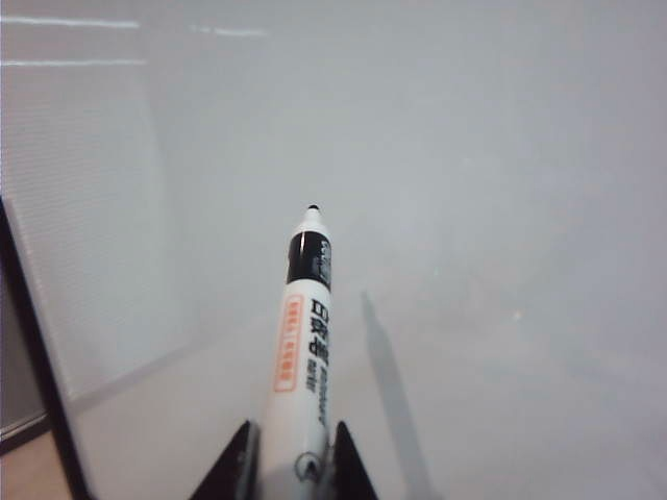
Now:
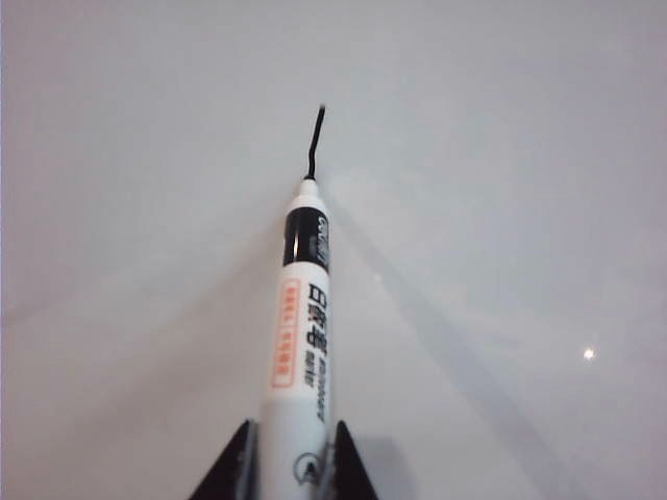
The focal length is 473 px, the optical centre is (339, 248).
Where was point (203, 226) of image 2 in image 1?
hidden
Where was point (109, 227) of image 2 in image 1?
[262, 279]
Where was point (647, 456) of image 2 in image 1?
out of view
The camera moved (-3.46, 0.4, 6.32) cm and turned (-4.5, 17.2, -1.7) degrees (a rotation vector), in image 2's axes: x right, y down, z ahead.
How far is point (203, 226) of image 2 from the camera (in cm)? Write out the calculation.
Same point in image 1: hidden, so can't triangulate
Estimated depth: about 20.9 cm
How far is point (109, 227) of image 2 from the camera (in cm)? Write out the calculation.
Same point in image 1: (262, 279)
Lens distortion: small
Without the rotation = (262, 279) rotated by (4.5, -17.2, 1.7) degrees = (104, 238)
Shift in y = 238 - 227 = 11 px
Pixels from centre = 238 - 248 = -10 px
Depth = (focal length * move down - pixels from centre * move ahead) / shift = (473 * 0.4 - (-10) * 6.32) / 11 = (189.2 - (-63.2)) / 11 = 252.4 / 11 = 22.9 cm
